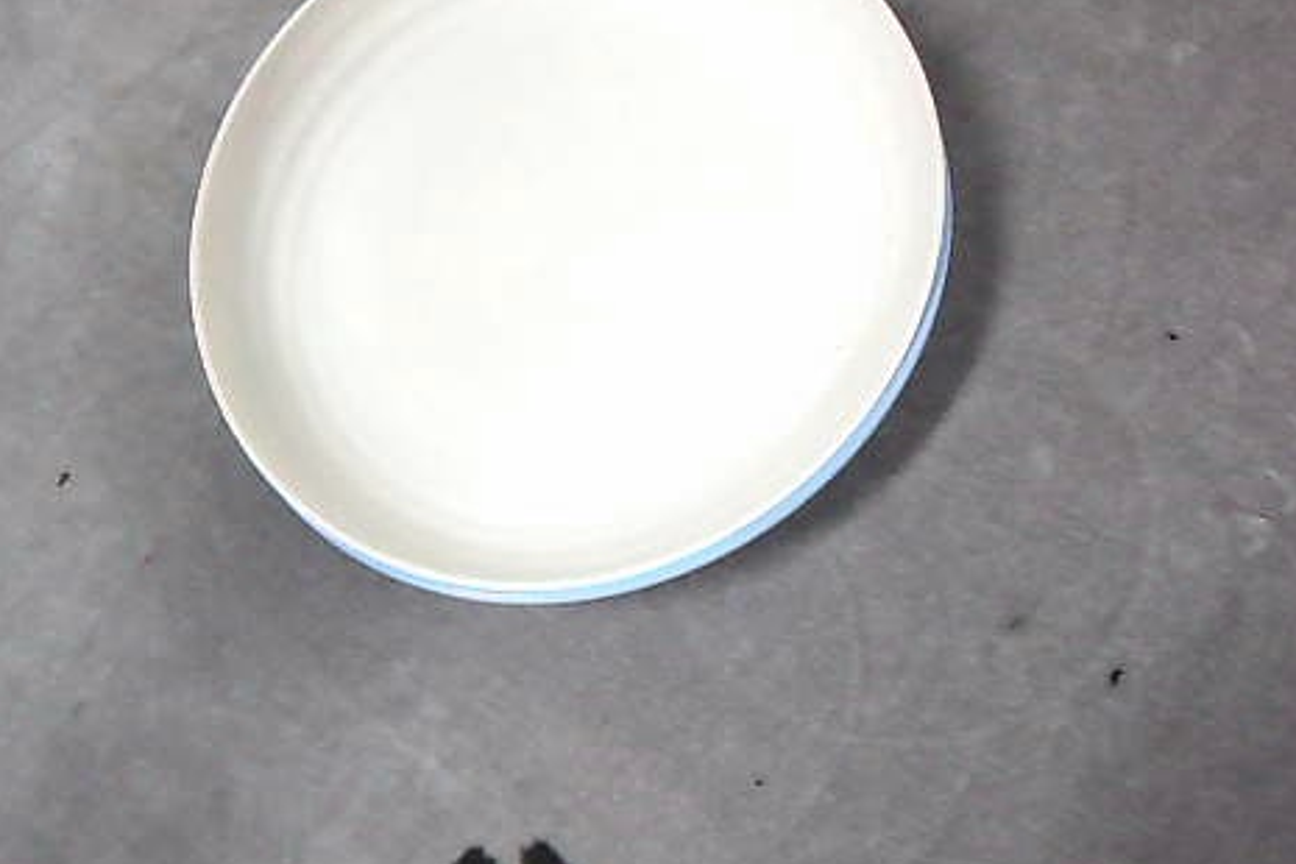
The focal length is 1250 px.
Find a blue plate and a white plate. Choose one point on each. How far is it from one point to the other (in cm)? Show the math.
Blue plate: pixel (815, 480), depth ~ 29.9 cm
White plate: pixel (564, 241), depth ~ 35.9 cm
Gap in the image plane ~ 9.3 cm
Depth gap = 35.9 - 29.9 = 6.0 cm
Total distance = sqrt(gap in the image plane**2 + depth gap**2) = sqrt(9.3**2 + 6.0**2) = 11.1 cm
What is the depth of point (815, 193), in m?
0.336
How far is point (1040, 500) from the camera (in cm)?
30.7
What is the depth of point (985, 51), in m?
0.349
